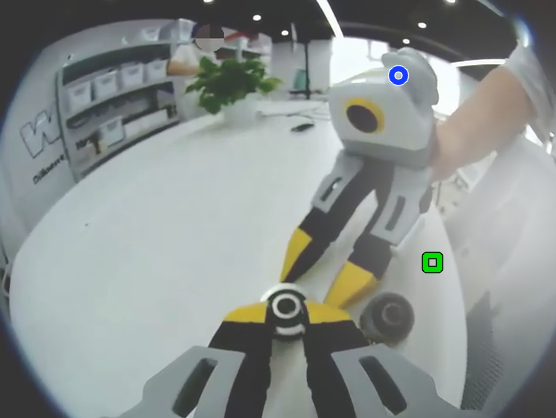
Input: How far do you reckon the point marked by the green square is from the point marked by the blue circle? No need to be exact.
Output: 7 inches
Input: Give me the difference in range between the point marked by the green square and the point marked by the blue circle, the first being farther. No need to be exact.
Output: 3 inches
